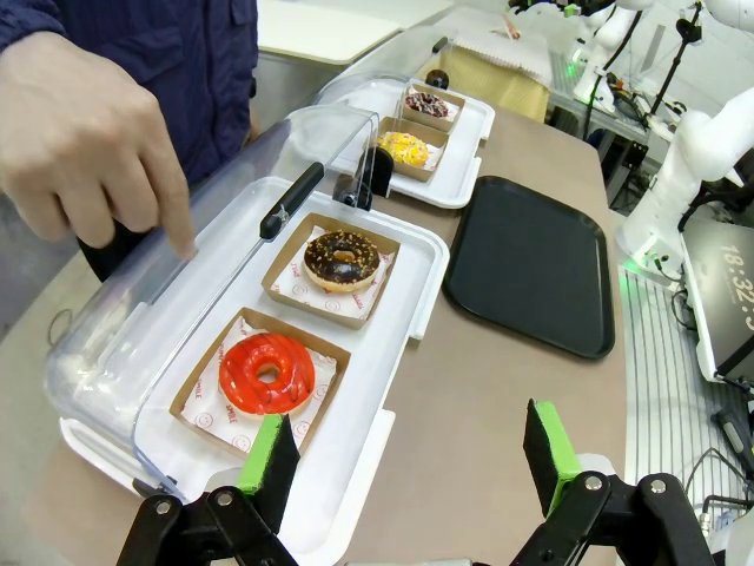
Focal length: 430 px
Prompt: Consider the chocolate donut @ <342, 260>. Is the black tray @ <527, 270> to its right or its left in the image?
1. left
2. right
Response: 2. right

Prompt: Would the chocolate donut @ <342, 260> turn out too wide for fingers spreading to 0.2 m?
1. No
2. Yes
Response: 1. No

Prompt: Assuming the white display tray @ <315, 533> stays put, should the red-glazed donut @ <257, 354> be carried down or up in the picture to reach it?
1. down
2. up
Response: 1. down

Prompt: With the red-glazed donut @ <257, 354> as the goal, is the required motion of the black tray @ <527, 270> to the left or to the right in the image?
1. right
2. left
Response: 2. left

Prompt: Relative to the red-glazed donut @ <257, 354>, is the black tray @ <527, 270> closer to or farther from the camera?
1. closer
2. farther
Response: 2. farther

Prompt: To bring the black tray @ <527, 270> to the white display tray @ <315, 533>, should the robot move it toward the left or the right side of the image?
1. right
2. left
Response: 2. left

